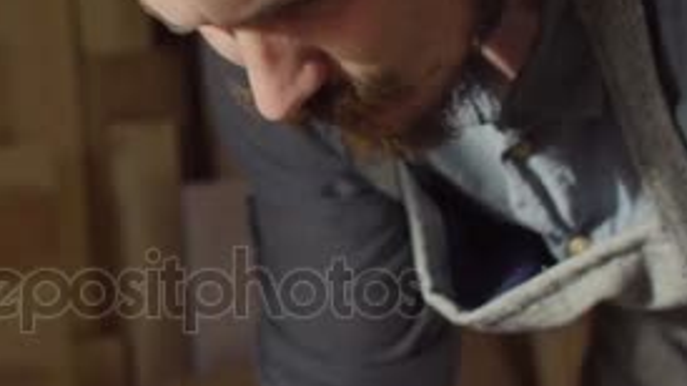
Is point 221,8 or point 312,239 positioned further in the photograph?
point 312,239

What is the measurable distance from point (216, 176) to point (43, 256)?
213 mm

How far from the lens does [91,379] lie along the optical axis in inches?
59.7

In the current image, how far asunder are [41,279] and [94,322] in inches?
4.3

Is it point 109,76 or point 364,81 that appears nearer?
point 364,81

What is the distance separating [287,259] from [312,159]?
8 cm

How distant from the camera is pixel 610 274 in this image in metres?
0.91

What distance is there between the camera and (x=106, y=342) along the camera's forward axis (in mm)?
1509

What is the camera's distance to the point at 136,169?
148cm

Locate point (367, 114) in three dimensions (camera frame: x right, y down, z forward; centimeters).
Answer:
(1, -4, 78)

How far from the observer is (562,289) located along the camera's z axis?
0.93 metres

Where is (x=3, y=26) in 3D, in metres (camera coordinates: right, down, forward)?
(-0.31, -0.15, 1.42)

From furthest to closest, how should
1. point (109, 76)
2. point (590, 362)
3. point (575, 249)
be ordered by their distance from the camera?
1. point (109, 76)
2. point (590, 362)
3. point (575, 249)

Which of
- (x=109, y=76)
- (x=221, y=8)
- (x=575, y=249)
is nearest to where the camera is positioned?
(x=221, y=8)

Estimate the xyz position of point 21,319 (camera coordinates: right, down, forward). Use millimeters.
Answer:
(-299, 118, 1430)

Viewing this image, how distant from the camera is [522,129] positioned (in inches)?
33.9

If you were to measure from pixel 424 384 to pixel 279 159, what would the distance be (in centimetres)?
19

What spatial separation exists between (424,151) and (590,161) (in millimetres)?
99

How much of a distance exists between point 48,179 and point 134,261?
0.13 metres

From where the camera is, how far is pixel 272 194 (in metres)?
0.96

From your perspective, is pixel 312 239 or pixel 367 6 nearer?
pixel 367 6

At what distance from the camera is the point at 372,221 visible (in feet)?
3.14

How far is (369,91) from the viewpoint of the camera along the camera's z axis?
76 centimetres
